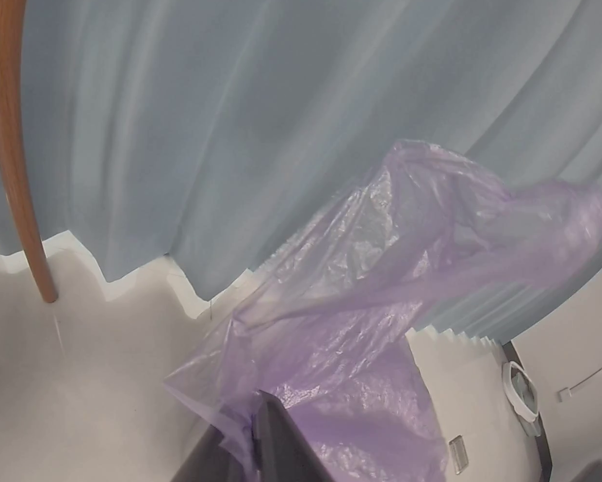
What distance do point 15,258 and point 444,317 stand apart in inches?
48.92

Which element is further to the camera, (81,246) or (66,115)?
(81,246)

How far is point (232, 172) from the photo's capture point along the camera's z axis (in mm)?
334

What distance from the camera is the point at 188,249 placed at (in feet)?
1.369

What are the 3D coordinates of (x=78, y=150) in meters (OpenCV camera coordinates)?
(-0.311, -0.143, 0.266)

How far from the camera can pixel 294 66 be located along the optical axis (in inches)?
10.02

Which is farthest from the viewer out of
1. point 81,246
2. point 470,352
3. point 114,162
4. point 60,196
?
point 470,352

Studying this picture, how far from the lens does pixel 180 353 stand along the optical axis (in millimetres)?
372

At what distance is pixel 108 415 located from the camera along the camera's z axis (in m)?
0.235

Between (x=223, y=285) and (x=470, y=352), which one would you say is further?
(x=470, y=352)

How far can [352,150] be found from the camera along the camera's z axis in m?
0.387

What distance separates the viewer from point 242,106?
0.973 feet

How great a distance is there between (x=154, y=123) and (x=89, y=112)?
0.112 metres

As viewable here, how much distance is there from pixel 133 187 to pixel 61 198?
0.188 metres

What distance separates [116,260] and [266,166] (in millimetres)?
276

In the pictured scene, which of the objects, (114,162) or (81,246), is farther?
(81,246)

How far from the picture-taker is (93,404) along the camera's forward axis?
23.1cm

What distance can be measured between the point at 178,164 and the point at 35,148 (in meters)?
0.209

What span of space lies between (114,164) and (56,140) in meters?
0.133

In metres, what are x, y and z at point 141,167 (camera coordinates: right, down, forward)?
(-0.187, -0.094, 0.260)

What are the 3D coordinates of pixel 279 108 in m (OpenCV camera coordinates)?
(-0.020, -0.154, 0.278)

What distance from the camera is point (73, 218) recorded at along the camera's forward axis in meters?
0.329

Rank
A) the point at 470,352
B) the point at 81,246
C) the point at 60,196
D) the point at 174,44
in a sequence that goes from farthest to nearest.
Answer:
the point at 470,352
the point at 81,246
the point at 60,196
the point at 174,44
